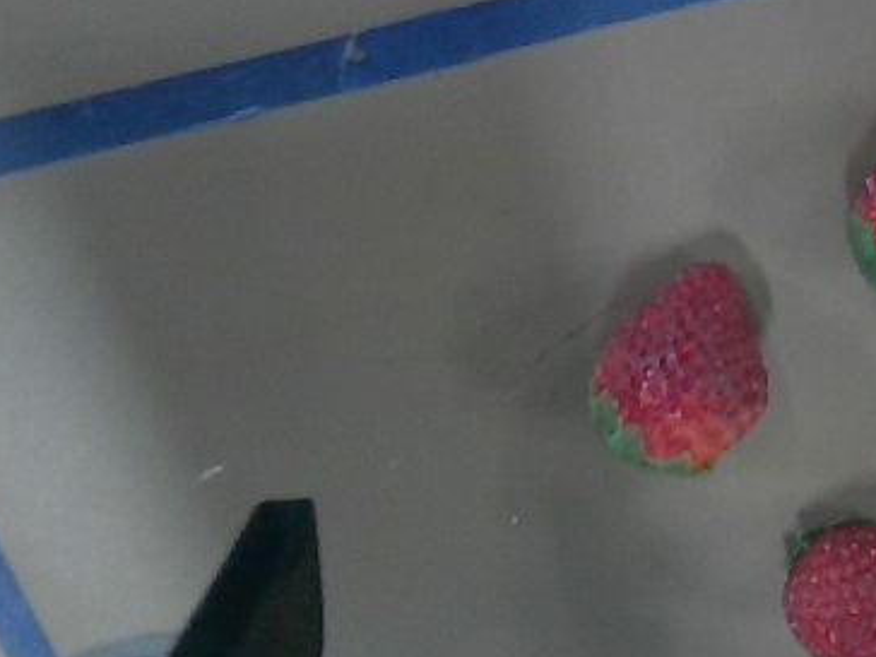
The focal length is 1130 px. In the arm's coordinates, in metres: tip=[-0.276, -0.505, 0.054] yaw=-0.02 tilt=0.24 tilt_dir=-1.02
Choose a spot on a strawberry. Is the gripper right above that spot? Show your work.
Strawberry: at (679, 383)
Where the gripper would land: (605, 366)
Gap right in the picture ~ 0.012 m
Gap up in the picture ~ 0.000 m
Picture right, in the arm's axes = (cos(yaw), sin(yaw)) = (cos(-0.02), sin(-0.02)) = (1.000, -0.020)
Picture up, in the arm's axes = (-sin(yaw), cos(yaw)) = (0.020, 1.000)
Move = gap right * picture right + gap up * picture up = 0.012 * (1.000, -0.020) + 0.000 * (0.020, 1.000) = (0.012, 0.000) m
Goal = tip + move = (-0.276, -0.505) + (0.012, 0.000) = (-0.264, -0.505) m
Length of the move = sqrt(0.012**2 + 0.000**2) = 0.012 m
Lined up (within 0.02 m)? 0.012 < 0.02, so yes
